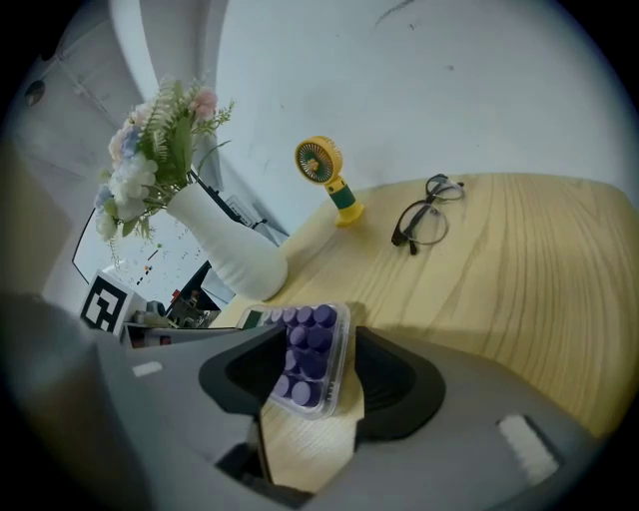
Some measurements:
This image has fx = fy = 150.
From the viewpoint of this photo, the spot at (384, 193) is 0.253 m away.
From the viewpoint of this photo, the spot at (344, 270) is 0.175 m away.
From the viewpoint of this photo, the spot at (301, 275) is 0.223 m away.
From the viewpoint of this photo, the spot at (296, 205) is 0.619 m away.
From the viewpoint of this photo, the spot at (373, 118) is 0.187 m away.
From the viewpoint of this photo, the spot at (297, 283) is 0.213 m away.
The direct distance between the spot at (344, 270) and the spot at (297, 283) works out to 0.078 m.
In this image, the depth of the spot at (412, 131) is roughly 0.165 m.
